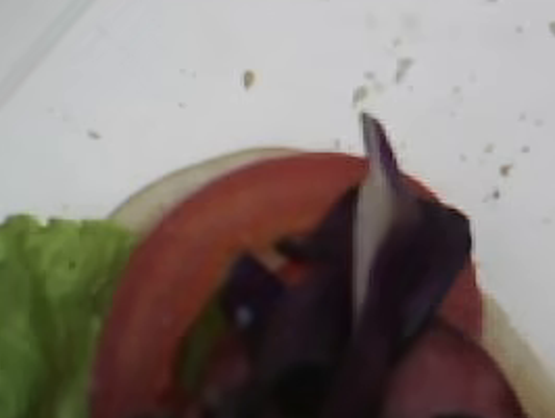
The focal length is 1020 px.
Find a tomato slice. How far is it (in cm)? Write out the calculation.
Location: (261, 203)
Opposite edges: (90, 402), (300, 153)
Span in pixels = sqrt((300 - 90)^2 + (402 - 153)^2) = 326 px
Physical span: about 4.8 cm
Distance from the camera = focal length * physical span / span in pixels = 1020 * 4.8 / 326 = 15.0 cm
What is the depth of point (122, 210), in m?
0.165
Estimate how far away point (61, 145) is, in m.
0.175
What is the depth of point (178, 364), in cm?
14.8
